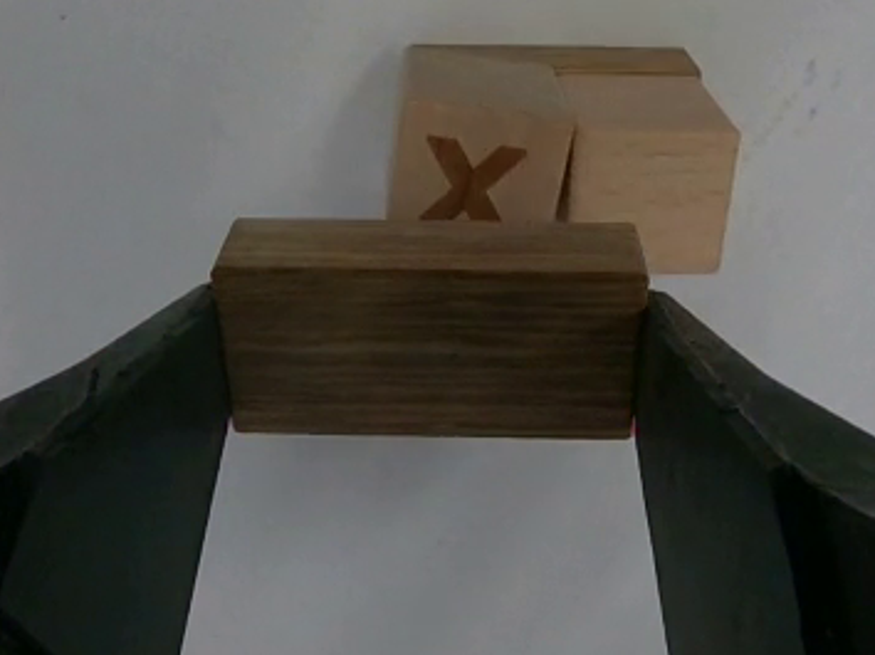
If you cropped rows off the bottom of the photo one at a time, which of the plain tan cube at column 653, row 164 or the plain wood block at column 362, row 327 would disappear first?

the plain wood block

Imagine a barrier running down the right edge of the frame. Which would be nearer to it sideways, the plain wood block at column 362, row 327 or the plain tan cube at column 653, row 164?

the plain tan cube

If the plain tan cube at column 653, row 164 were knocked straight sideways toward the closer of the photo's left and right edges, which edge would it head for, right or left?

right

